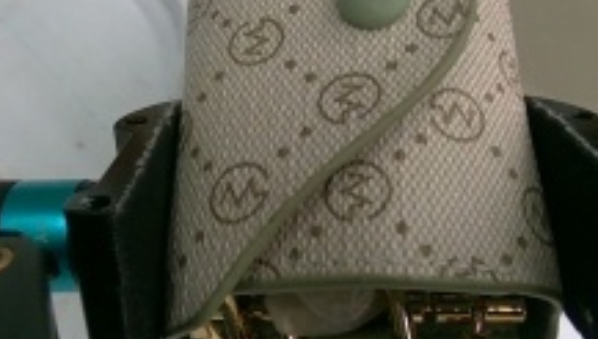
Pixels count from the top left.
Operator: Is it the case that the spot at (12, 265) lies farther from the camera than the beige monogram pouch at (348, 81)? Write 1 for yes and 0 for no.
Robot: 0
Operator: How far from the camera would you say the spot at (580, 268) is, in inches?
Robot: 3.4 inches or so.
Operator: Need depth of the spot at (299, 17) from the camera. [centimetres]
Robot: Maybe 9.9 centimetres.
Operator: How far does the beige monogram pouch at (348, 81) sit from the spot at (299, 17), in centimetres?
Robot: Approximately 1.5 centimetres.
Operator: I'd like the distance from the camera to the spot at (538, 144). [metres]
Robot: Roughly 0.098 metres.
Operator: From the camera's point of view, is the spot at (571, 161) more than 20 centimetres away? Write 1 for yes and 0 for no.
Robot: 0
